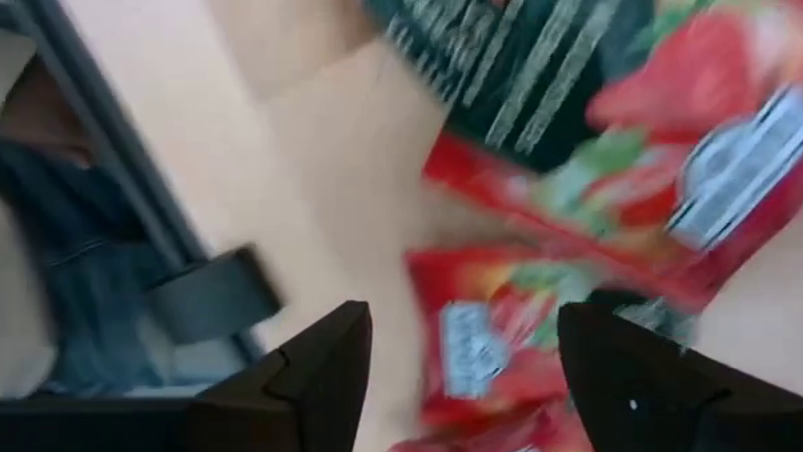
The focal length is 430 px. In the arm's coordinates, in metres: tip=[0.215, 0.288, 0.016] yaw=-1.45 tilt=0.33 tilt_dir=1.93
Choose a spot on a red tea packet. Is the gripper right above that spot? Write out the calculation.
Red tea packet: pixel (534, 443)
Where the gripper would land: (477, 282)
Gap right in the image ≈ 0.023 m
Gap up in the image ≈ -0.052 m
Image right, in the arm's axes = (cos(yaw), sin(yaw)) = (cos(-1.45), sin(-1.45)) = (0.121, -0.993)
Image up, in the arm's axes = (-sin(yaw), cos(yaw)) = (0.993, 0.121)
Move = gap right × image right + gap up × image up = 0.023 × (0.121, -0.993) + (-0.052) × (0.993, 0.121) = (-0.049, -0.029) m
Goal = tip + move = (0.215, 0.288) + (-0.049, -0.029) = (0.166, 0.259) m
Distance to move = √((-0.049)² + (-0.029)²) = 0.057 m
Lined up (within 0.02 m)? 0.057 ≥ 0.02, so no
